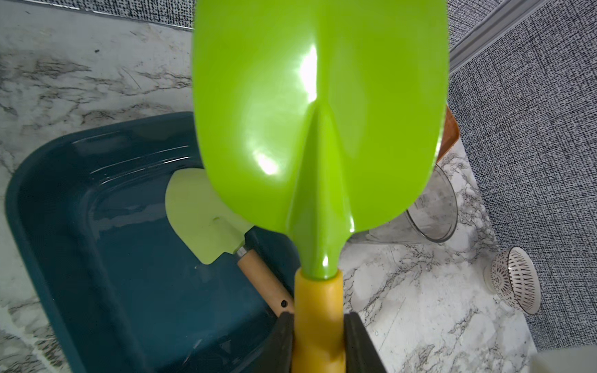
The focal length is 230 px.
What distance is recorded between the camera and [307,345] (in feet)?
0.239

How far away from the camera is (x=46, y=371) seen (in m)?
0.186

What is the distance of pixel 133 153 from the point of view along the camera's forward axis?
0.223m

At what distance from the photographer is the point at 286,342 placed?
7.3 cm

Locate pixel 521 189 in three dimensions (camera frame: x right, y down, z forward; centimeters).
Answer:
(49.2, 0.5, 47.1)

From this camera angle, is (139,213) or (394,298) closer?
(139,213)

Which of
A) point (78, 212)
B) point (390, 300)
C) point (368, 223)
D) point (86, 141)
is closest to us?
point (368, 223)

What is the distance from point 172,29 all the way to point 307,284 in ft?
1.134

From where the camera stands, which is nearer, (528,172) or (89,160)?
(89,160)

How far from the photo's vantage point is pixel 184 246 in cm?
24.0

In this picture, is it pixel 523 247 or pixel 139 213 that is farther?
pixel 523 247

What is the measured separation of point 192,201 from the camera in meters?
0.251

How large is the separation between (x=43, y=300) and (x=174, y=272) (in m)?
0.090

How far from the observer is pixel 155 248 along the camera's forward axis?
0.753ft

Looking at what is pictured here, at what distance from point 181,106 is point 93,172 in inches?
4.23

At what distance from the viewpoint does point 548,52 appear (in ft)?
1.347

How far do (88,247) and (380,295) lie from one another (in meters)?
0.333

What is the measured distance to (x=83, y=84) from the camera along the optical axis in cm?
24.7

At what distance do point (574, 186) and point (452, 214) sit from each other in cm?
41.0

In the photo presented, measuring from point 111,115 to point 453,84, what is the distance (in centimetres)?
68.4

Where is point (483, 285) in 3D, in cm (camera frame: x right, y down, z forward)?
(36.3, 18.2, 42.2)

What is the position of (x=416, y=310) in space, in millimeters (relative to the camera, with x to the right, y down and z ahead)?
(184, 181, 341)

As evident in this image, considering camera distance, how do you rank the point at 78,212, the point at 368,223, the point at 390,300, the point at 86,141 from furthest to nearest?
the point at 390,300 > the point at 78,212 > the point at 86,141 > the point at 368,223
